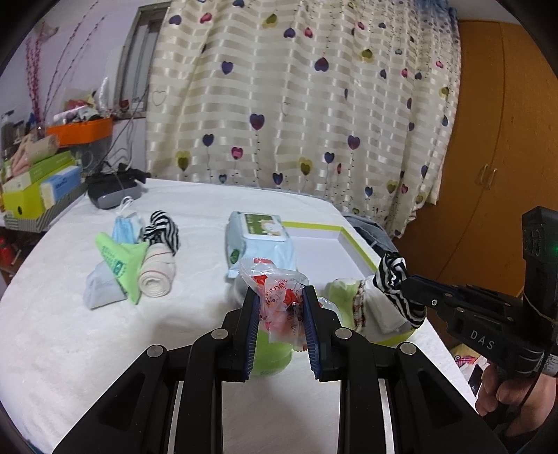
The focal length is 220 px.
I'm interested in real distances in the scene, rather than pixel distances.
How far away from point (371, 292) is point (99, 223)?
1.761 feet

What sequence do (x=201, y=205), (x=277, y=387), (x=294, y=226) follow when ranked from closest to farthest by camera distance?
(x=277, y=387)
(x=294, y=226)
(x=201, y=205)

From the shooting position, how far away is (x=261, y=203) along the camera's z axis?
0.570 m

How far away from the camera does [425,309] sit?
155mm

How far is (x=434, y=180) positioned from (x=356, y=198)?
44.1 centimetres

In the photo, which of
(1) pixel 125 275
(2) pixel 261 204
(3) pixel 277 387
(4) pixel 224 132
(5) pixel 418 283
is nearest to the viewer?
(5) pixel 418 283

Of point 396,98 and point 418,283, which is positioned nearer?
point 418,283

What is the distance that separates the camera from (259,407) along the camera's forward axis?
16.4 centimetres

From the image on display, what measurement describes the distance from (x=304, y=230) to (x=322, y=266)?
0.319ft

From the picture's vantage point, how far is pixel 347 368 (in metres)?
0.060

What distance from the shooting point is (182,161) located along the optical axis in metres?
0.671

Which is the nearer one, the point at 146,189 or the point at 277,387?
the point at 277,387

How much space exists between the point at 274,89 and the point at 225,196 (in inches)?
16.85

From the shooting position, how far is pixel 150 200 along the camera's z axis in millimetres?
463

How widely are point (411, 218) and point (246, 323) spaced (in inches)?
45.44

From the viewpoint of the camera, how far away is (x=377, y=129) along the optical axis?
0.793m

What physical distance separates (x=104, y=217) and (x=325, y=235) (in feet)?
1.651

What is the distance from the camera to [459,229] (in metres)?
0.745

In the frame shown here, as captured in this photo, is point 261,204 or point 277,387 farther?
point 261,204

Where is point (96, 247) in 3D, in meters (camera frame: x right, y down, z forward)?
(-0.329, 0.020, 0.284)

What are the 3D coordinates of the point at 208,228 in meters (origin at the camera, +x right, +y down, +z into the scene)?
(-0.141, -0.017, 0.416)

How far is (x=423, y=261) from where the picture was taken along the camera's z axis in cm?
94.1

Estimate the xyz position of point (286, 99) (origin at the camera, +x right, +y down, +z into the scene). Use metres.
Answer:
(0.025, -0.472, 0.634)
